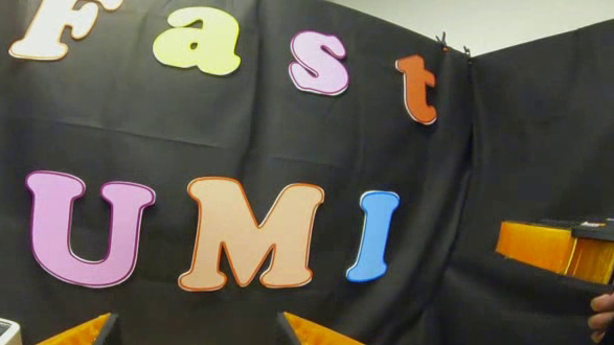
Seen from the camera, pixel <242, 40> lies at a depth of 811 mm.
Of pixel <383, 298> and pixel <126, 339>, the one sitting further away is pixel <383, 298>.
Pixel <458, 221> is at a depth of 1032 mm.
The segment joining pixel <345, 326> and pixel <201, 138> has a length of 712 mm.
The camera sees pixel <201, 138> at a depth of 732 mm.
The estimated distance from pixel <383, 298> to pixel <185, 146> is 721 mm.
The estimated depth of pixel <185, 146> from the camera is 715 mm.
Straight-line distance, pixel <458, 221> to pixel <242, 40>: 913 mm.
